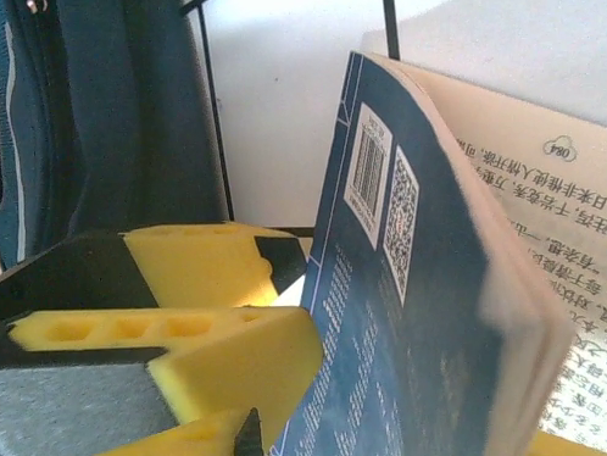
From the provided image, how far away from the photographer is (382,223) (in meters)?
0.110

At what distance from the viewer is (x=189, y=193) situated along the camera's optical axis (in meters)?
0.216

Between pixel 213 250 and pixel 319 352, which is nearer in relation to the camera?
pixel 319 352

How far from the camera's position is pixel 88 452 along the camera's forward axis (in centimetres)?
9.0

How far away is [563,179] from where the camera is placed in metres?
0.111

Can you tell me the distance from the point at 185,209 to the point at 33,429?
0.135 m

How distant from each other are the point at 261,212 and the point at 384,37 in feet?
0.293

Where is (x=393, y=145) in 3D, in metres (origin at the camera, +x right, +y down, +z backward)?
(0.020, -0.018, -0.106)

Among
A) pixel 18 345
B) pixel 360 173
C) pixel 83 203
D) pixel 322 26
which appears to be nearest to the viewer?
pixel 18 345

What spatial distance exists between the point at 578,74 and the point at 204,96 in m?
0.158

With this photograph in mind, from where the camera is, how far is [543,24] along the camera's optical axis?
10.9cm

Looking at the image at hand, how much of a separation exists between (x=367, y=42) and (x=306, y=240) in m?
0.072

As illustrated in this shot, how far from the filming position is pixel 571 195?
0.361ft

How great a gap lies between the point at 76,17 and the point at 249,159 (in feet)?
0.279

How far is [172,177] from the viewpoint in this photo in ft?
0.700

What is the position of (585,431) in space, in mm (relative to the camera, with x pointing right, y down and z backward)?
(72, 51, -115)

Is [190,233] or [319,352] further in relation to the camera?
[190,233]

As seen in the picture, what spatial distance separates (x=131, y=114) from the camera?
0.206 m

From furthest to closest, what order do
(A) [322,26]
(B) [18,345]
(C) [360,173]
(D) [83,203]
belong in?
(D) [83,203], (A) [322,26], (C) [360,173], (B) [18,345]

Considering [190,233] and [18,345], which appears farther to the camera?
[190,233]

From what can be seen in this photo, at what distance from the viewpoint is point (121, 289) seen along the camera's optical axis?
6.92 inches

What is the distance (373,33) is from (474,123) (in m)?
0.044

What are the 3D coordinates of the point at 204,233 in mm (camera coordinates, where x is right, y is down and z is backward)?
(-36, 2, -177)
